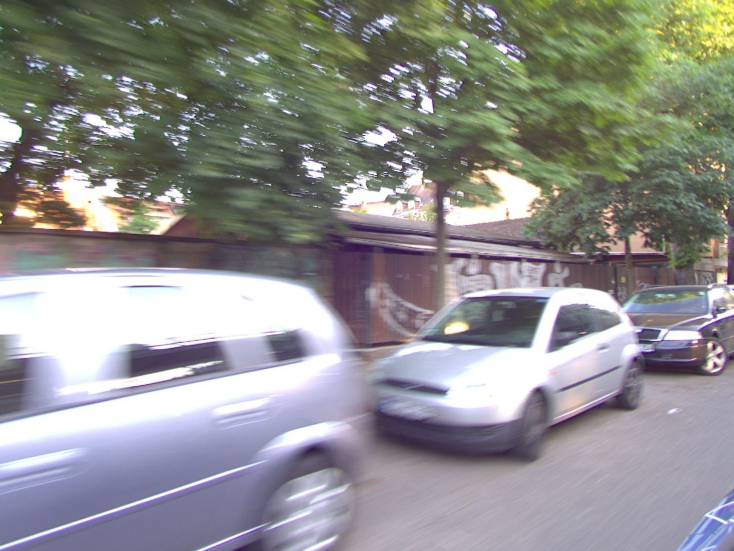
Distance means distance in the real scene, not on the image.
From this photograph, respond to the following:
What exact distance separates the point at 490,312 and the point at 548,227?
1271cm

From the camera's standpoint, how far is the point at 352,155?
5.78m

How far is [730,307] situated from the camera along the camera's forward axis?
361 inches

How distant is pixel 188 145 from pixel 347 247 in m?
4.73

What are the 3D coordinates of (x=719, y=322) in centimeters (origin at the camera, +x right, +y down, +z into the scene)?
(578, 74, 877)

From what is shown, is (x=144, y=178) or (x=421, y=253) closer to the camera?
(x=144, y=178)

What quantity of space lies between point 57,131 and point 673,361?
9.26 metres

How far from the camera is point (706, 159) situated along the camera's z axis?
14.8m

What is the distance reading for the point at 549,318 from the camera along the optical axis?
5.04 metres

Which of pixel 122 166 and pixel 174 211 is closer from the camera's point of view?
pixel 122 166

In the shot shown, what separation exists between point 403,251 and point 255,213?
4.65 meters

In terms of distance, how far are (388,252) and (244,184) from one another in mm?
4235

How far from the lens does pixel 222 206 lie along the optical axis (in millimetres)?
5467

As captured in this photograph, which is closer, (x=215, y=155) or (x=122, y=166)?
(x=215, y=155)

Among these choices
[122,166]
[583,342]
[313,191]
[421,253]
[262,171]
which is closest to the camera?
[122,166]

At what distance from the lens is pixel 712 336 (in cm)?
836

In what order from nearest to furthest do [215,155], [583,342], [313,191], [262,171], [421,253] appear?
1. [215,155]
2. [583,342]
3. [262,171]
4. [313,191]
5. [421,253]

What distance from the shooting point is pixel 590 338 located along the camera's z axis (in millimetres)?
5290

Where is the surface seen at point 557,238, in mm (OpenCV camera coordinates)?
(6752, -1293, 18428)

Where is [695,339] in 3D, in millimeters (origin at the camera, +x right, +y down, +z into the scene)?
(5074, 955, 8241)

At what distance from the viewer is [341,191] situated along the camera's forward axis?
6.47 metres

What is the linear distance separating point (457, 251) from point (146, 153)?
7.93m

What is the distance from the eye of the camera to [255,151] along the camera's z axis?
493 centimetres
